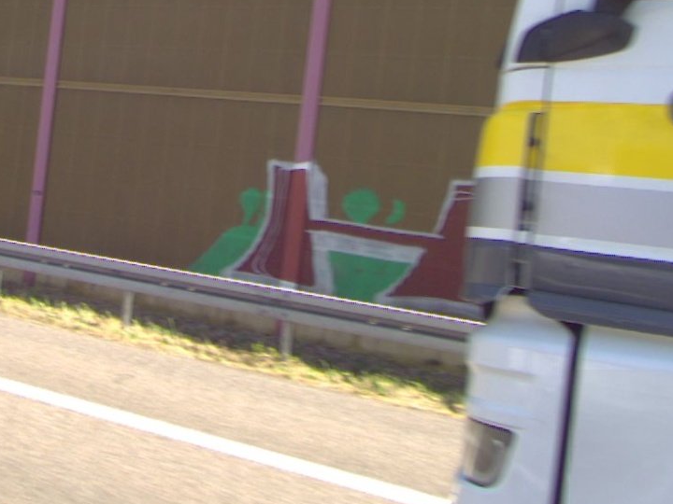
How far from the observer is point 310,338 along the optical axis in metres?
11.5

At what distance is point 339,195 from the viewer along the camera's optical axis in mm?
11392

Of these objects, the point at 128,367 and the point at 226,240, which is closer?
the point at 128,367

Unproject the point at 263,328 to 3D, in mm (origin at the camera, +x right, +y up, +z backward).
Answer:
(-930, -923, -11685)

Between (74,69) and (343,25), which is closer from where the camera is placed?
(343,25)

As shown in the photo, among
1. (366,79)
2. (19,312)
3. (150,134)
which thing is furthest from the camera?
(150,134)

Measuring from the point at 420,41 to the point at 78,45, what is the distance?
15.9 ft

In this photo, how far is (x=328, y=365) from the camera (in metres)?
10.8

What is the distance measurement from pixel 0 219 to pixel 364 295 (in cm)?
560

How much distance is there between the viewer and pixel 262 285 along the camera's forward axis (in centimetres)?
1172

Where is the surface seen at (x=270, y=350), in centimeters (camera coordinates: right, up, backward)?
(-78, -110, -1087)

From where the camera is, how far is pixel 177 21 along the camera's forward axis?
39.6 feet

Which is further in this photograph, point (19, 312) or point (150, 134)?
point (150, 134)

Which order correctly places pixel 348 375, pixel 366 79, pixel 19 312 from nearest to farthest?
pixel 348 375 → pixel 19 312 → pixel 366 79

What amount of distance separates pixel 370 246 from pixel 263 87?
237 cm

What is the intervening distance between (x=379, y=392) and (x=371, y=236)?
2.74m

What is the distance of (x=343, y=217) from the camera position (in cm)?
1134

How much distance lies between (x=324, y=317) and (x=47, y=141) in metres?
5.66

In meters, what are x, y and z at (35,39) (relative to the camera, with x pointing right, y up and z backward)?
(-4.35, 2.99, -12.83)

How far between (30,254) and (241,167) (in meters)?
2.91

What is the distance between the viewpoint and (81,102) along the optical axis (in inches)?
496

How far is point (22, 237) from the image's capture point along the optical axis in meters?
12.9

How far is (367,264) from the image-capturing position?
11.3 m
